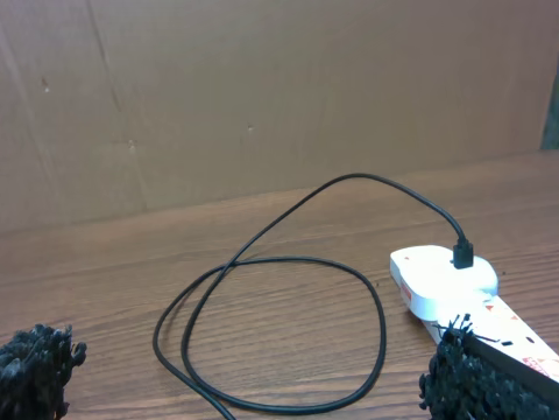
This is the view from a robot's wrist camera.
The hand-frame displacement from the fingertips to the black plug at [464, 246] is 166 mm right, 82 mm down and 191 mm forward.
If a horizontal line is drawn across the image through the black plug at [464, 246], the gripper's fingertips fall below it.
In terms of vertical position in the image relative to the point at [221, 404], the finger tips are further up.
